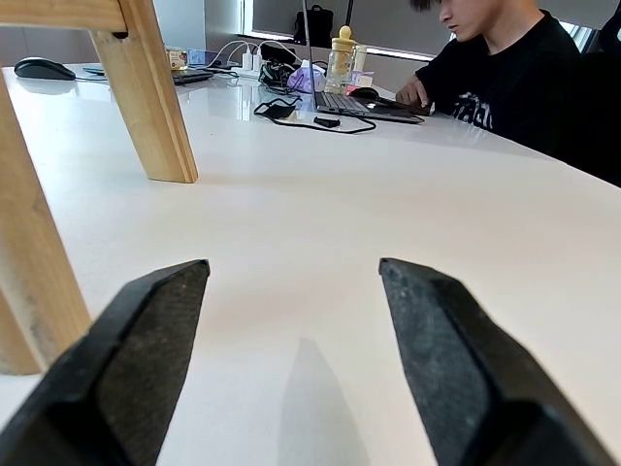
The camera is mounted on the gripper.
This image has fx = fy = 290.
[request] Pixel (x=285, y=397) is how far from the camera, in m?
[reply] It's roughly 0.104 m from the lens.
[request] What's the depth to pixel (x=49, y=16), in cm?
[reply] Looks like 12.8 cm.
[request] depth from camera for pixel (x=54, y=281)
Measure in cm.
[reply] 9.6 cm, roughly.
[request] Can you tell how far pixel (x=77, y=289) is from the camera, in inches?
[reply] Estimated at 4.2 in.
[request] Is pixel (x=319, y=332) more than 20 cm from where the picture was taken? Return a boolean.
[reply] false
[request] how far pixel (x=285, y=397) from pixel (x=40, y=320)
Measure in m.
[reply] That's roughly 0.086 m.
